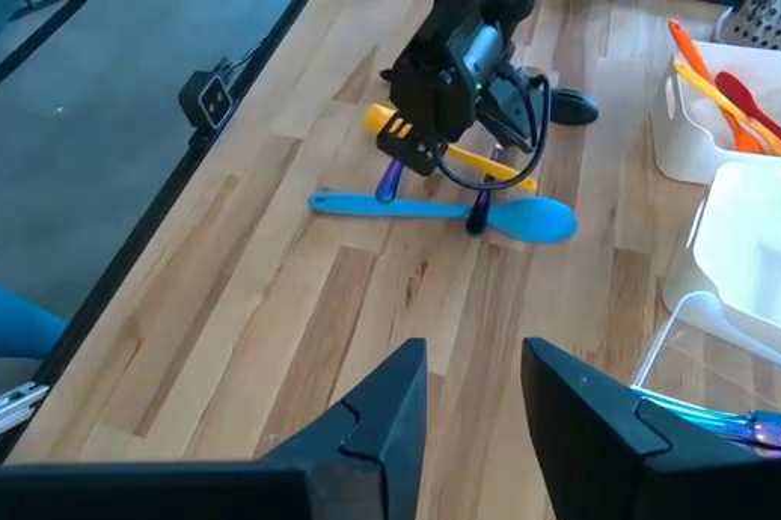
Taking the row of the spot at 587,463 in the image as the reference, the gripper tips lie above it.
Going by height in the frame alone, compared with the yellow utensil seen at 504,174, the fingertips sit lower.
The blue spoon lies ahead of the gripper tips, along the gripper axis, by 39 cm.
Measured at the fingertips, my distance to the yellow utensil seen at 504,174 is 42 cm.
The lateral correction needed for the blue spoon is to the right.
